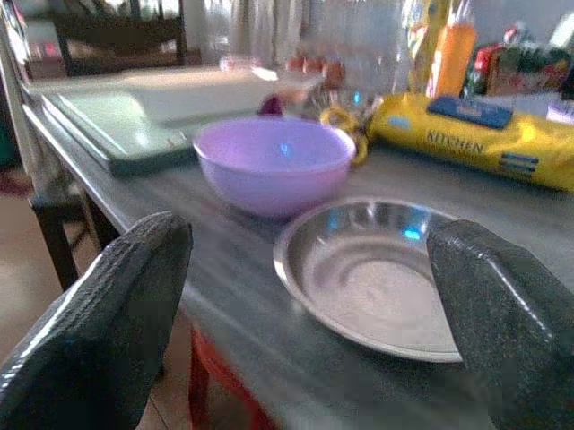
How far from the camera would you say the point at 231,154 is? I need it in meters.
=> about 0.346 metres
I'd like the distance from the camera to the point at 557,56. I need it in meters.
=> about 0.500 metres
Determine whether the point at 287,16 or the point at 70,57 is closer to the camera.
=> the point at 287,16
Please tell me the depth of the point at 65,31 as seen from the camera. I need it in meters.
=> about 1.047 metres
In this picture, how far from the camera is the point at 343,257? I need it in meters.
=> about 0.250 metres
